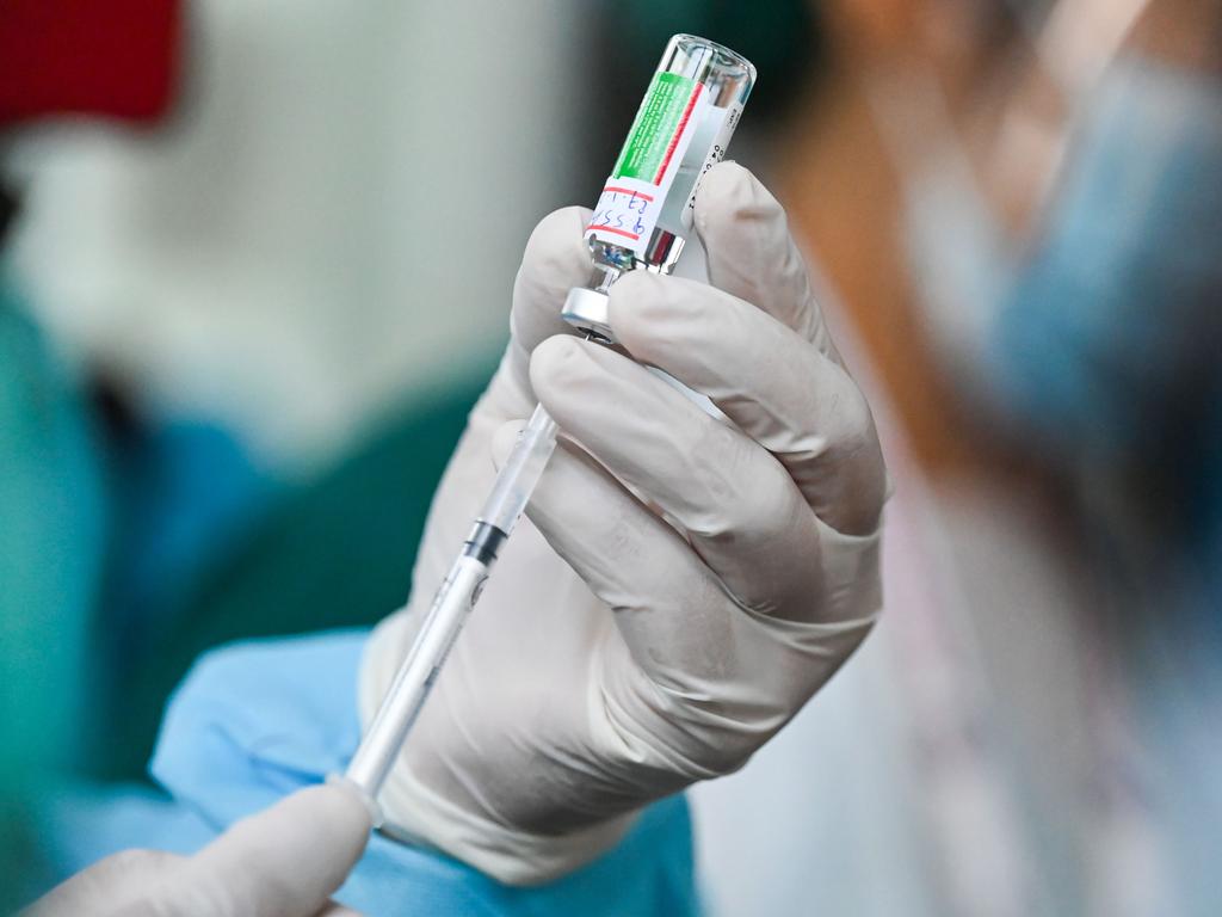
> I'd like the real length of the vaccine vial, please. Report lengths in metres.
0.045
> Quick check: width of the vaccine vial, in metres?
0.012
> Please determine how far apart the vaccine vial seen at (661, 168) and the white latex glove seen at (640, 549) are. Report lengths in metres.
0.056
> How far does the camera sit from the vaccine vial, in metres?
0.230
